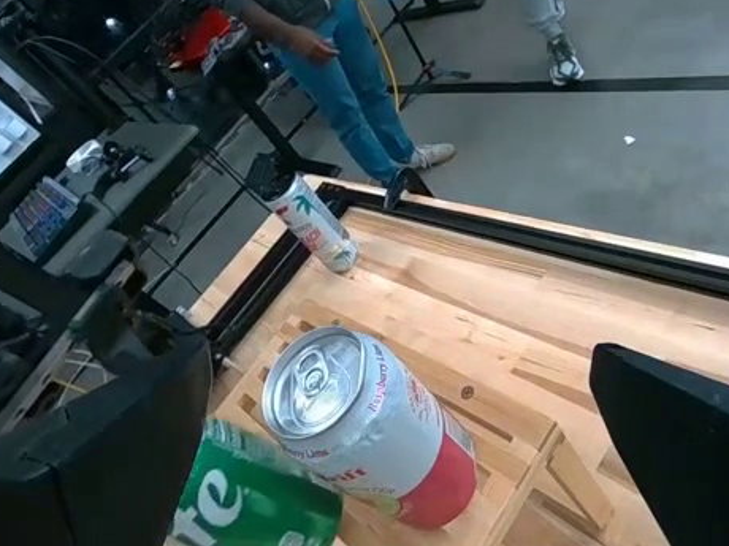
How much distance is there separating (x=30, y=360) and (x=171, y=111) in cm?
331.3

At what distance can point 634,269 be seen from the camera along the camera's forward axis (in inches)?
19.37

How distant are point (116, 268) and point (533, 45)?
2629 mm

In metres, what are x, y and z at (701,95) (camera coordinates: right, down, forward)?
(1.144, -0.603, 1.720)

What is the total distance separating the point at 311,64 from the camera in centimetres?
175.1

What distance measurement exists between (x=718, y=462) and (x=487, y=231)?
1.854 feet

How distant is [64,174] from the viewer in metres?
1.294

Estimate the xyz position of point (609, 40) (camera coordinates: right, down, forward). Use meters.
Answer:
(1.049, -0.999, 2.176)

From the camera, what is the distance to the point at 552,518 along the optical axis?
1.337ft

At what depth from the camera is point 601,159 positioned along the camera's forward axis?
1.778 metres

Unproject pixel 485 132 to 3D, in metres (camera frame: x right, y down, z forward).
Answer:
(0.530, -0.616, 2.234)

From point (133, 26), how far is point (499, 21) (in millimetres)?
2201

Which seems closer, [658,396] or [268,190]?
[658,396]

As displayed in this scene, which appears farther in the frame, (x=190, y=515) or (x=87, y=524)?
(x=190, y=515)

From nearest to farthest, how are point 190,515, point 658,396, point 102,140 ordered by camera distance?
point 658,396 → point 190,515 → point 102,140

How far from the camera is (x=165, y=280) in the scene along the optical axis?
2.906 metres

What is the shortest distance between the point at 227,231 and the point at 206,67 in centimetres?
89.8

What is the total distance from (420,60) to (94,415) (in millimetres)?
3060

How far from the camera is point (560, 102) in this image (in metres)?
2.098

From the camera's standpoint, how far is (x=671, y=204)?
151.9 cm

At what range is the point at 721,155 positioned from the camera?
5.021 ft

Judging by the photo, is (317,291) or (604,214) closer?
(317,291)

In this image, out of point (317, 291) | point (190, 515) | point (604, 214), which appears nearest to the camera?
point (190, 515)
